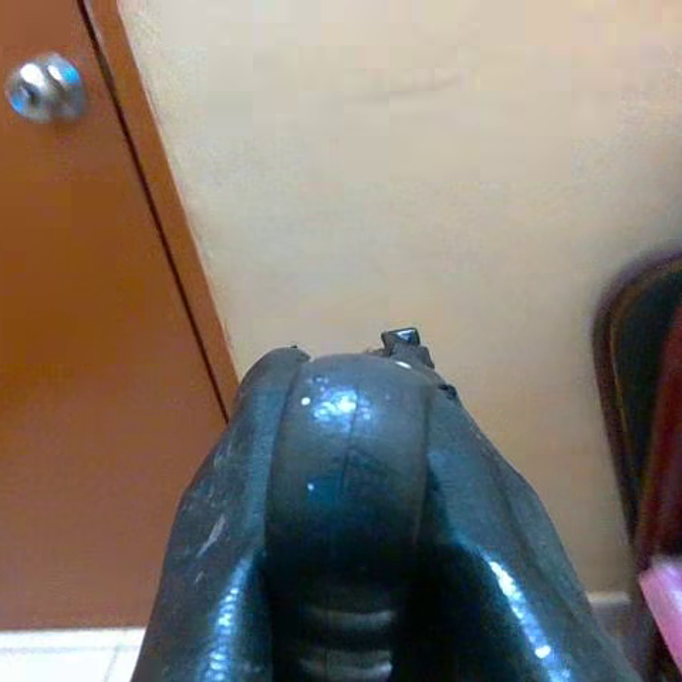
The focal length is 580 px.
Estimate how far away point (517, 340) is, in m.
0.646
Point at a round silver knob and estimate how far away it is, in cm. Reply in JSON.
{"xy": [46, 88], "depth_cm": 55.3}
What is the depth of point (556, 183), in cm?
55.8
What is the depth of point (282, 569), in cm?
5.7
